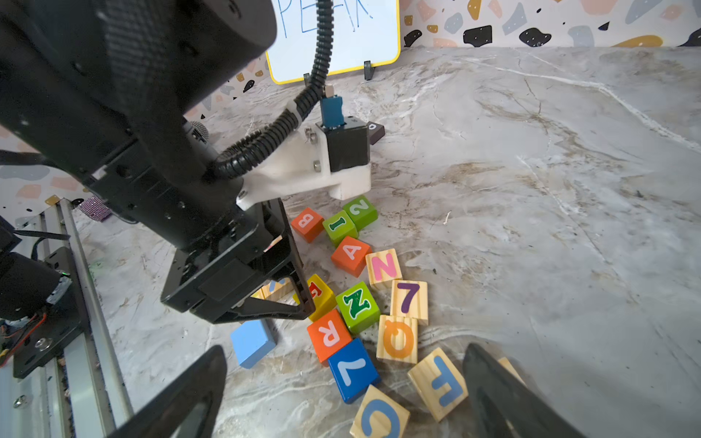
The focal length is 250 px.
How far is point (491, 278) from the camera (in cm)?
21.0
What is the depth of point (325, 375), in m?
0.195
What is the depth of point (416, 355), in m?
0.175
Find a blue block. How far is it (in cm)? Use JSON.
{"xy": [351, 365], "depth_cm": 18.1}
